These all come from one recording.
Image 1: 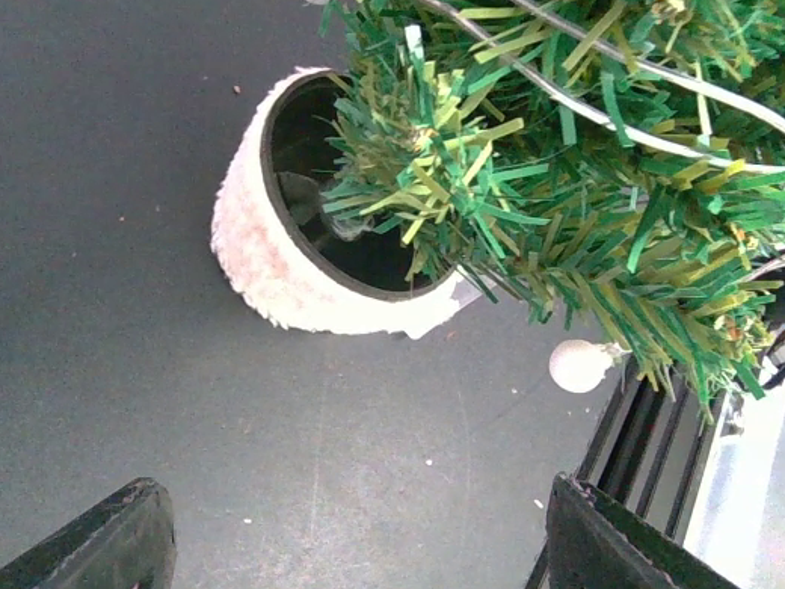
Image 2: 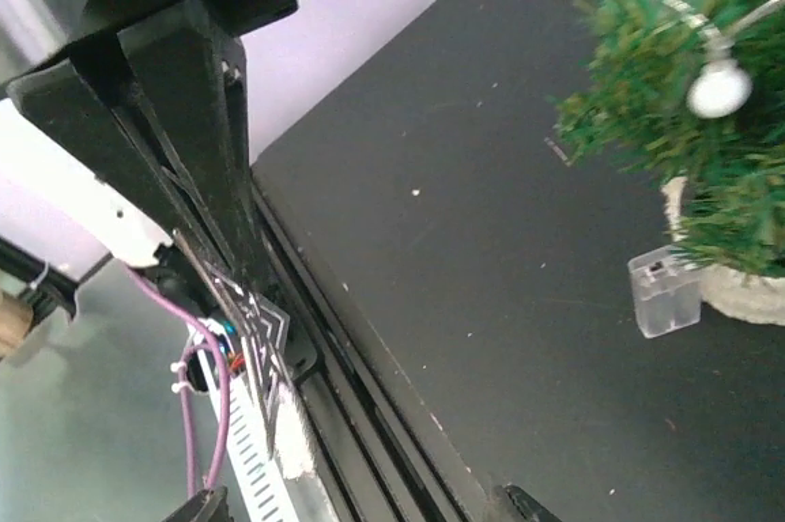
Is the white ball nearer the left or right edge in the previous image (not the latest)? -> right
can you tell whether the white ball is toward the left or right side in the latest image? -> right
